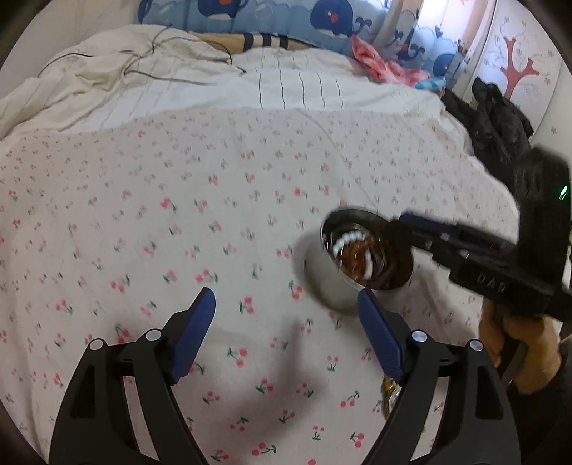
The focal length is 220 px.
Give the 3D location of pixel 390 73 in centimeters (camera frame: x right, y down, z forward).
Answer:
(41.9, -63.7, 62.8)

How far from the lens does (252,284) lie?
0.597 feet

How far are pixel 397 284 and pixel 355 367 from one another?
0.265 feet

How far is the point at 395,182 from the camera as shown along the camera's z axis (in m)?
0.316

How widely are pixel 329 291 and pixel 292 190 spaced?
0.454 feet

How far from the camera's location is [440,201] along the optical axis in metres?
0.311

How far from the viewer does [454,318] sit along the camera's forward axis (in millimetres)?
192

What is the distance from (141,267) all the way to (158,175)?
0.120m

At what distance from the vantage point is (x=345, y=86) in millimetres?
502

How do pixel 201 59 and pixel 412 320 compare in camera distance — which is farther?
pixel 201 59

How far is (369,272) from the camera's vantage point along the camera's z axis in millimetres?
194

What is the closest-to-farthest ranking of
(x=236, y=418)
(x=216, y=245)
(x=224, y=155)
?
(x=236, y=418), (x=216, y=245), (x=224, y=155)

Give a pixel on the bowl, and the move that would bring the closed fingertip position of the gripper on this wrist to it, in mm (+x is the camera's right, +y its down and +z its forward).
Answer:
[333,293], offset (40, 15, 45)

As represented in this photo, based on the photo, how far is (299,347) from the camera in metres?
0.156

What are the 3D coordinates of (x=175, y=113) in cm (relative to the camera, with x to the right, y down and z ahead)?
(-19.9, -21.8, 32.2)

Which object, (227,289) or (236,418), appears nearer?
(236,418)

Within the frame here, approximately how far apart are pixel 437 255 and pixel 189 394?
204mm

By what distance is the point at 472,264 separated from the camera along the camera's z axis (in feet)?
0.309
